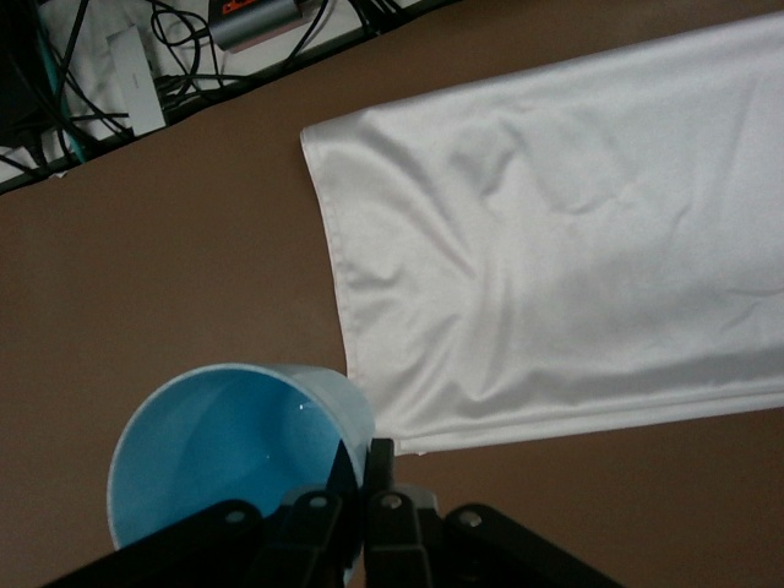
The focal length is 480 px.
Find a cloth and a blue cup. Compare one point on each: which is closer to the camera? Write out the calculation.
Cloth: at (556, 235), depth ≈ 45.5 cm
Blue cup: at (243, 431), depth ≈ 20.4 cm
Compare the depths: 20.4 < 45.5
Answer: blue cup
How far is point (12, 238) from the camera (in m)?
0.54
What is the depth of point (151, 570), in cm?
9.1
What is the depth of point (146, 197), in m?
0.52
